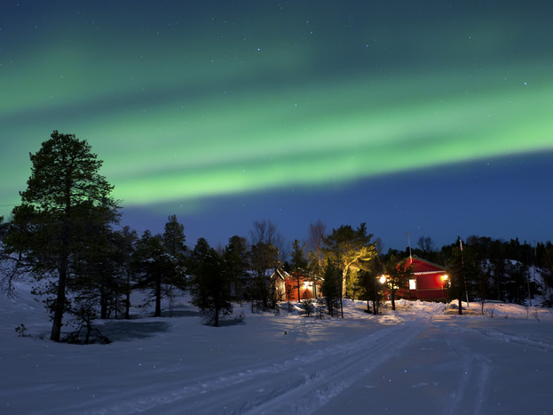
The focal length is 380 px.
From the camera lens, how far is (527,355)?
12.8 metres

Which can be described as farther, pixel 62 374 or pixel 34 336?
pixel 34 336

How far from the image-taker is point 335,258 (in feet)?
175

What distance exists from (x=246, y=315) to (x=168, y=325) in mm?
10965

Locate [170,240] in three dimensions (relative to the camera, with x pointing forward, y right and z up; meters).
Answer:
(42.43, -11.93, -3.73)

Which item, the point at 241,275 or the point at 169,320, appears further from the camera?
the point at 241,275

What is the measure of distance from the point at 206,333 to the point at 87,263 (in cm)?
915

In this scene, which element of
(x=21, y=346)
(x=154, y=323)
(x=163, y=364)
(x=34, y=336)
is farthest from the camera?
(x=154, y=323)

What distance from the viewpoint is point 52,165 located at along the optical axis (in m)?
20.2

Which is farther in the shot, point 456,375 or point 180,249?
point 180,249

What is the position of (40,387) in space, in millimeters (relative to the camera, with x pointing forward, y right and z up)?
(9014, -5687, -4323)

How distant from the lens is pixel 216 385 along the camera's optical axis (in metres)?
9.08

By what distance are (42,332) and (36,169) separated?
9472mm

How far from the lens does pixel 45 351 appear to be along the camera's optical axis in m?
15.4

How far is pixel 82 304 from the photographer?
22.0 m

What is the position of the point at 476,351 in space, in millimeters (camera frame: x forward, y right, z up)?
(14085, 7418, -5352)

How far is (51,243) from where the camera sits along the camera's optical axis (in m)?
19.4

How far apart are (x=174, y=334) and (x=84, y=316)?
607cm

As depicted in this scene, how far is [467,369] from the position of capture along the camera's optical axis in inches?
411

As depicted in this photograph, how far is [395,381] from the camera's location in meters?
9.19

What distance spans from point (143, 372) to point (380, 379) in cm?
683

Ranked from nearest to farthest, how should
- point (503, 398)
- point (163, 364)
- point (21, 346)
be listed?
point (503, 398) → point (163, 364) → point (21, 346)

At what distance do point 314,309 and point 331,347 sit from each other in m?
28.4
